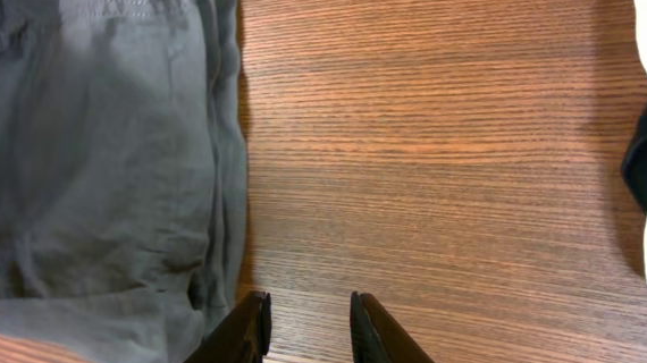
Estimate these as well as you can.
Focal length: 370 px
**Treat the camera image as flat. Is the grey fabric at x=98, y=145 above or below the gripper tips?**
above

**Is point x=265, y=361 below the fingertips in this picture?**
yes

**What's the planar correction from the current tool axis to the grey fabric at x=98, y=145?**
155 millimeters to the left / 21 millimeters down

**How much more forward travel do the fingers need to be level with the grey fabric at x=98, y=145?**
177 millimeters

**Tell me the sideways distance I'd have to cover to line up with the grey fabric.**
155 millimeters to the left

